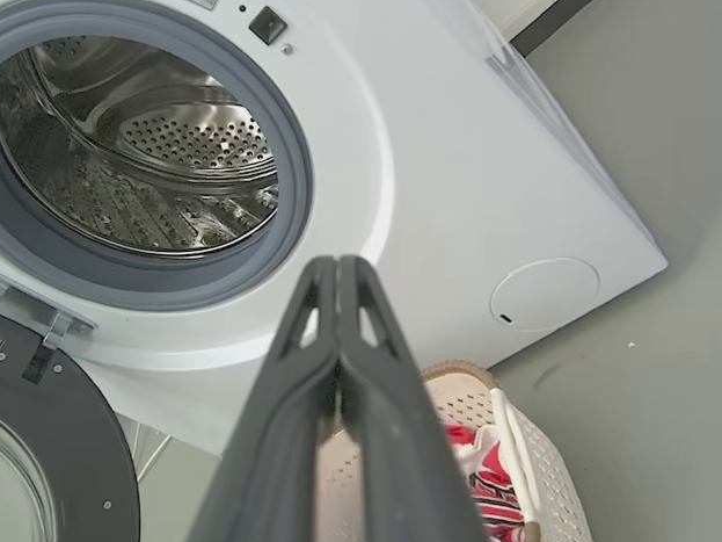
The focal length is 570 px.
Query: For the log: distance between the point at 402,246 and the point at 373,235?
A: 5 mm
B: 30 mm
C: 9 mm
D: 16 mm
Result: B
Query: For the log: distance between the point at 682,402 and the point at 658,188?
A: 61 mm
B: 269 mm
C: 129 mm
Result: B
Query: For the log: distance between the point at 604,447 and the point at 568,303?
A: 224 mm
B: 147 mm
Result: B
Query: Depth reading at the point at 628,483?
A: 555 mm
B: 265 mm
Result: A
